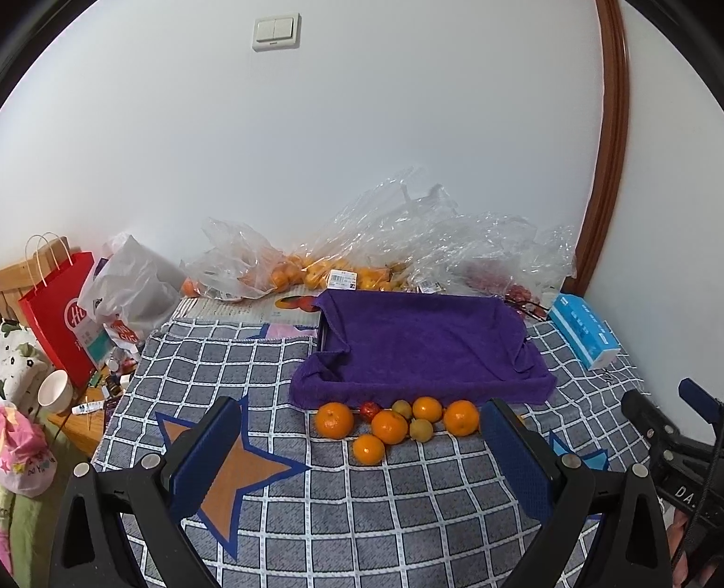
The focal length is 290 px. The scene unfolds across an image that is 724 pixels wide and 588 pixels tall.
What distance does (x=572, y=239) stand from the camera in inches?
24.58

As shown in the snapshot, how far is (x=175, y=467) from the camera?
0.06 metres

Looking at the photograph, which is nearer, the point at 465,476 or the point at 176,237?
the point at 465,476

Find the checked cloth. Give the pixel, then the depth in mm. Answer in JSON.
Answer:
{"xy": [366, 522], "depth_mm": 201}

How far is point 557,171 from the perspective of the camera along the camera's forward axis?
20.80 inches

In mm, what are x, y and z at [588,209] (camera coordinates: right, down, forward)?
(600, -239, 568)

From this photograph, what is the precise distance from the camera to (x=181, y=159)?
46.1 centimetres

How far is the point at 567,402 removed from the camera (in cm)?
32.5

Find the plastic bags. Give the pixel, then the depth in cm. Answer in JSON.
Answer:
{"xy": [413, 240], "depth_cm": 53.0}

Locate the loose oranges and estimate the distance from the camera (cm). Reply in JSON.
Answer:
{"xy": [389, 426], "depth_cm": 27.5}

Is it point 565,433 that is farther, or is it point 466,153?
point 466,153

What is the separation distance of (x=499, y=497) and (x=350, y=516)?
0.513 feet

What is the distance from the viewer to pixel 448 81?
0.43 metres

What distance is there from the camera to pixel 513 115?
464 millimetres

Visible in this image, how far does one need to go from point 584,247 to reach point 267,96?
2.705 feet

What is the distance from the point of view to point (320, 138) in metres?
0.48

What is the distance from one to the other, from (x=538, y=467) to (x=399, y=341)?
14.60 inches

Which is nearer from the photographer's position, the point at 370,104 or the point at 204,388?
the point at 204,388

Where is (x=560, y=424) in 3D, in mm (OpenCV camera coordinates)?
(269, 169, 291)

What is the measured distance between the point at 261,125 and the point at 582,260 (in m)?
0.83
